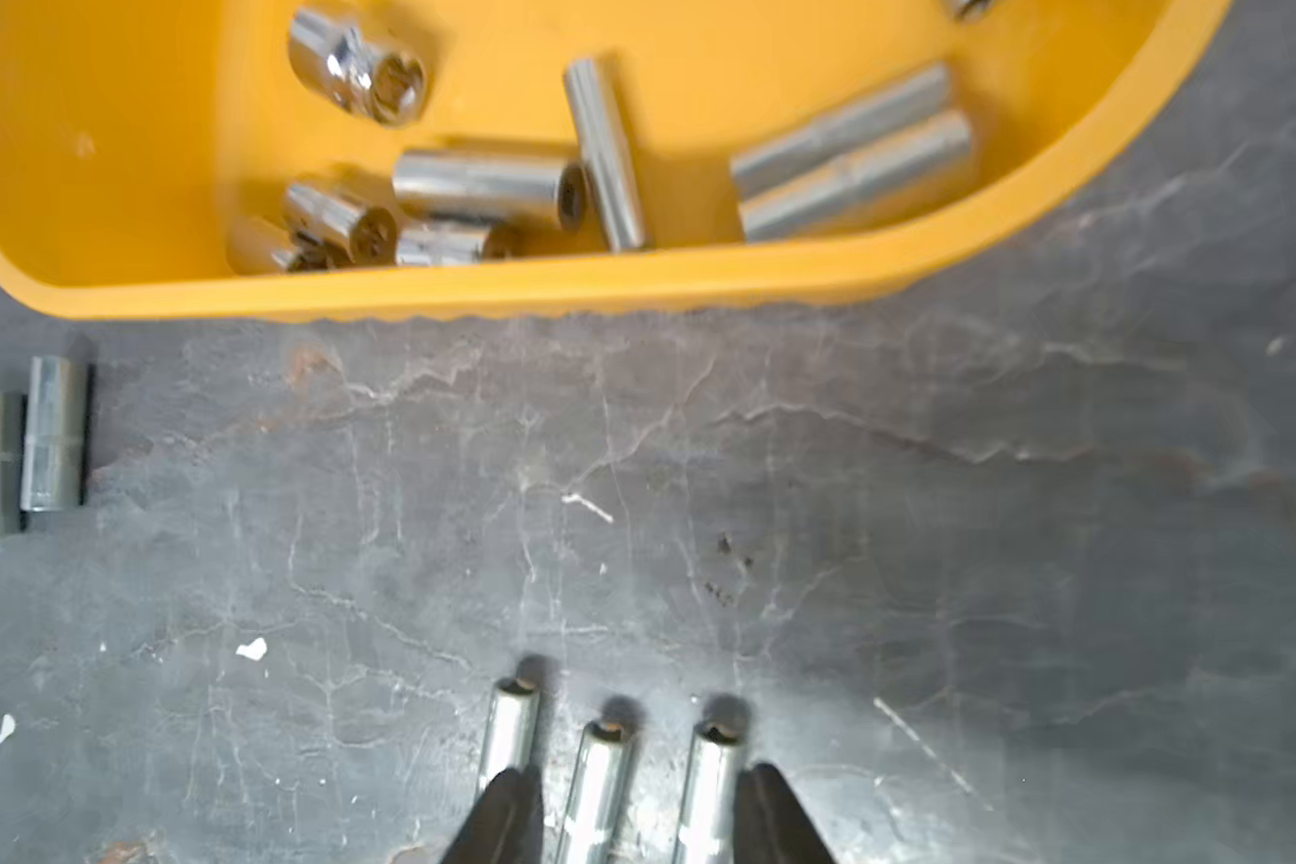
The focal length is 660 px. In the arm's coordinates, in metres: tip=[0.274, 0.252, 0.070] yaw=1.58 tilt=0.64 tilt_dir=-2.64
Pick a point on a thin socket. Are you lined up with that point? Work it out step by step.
Thin socket: at (586, 86)
Where the gripper would land if lowered straight down: (725, 681)
Error right in the picture ≈ -0.031 m
Error up in the picture ≈ 0.132 m
Picture right, in the arm's axes = (cos(yaw), sin(yaw)) = (cos(1.58), sin(1.58)) = (-0.009, 1.000)
Picture up, in the arm's axes = (-sin(yaw), cos(yaw)) = (-1.000, -0.009)
Move = error right × picture right + error up × picture up = -0.031 × (-0.009, 1.000) + 0.132 × (-1.000, -0.009) = (-0.132, -0.032) m
New position = tip + move = (0.274, 0.252) + (-0.132, -0.032) = (0.142, 0.220) m
Length of the move = √((-0.132)² + (-0.032)²) = 0.136 m
Lined up (within 0.02 m)? 0.136 ≥ 0.02, so no
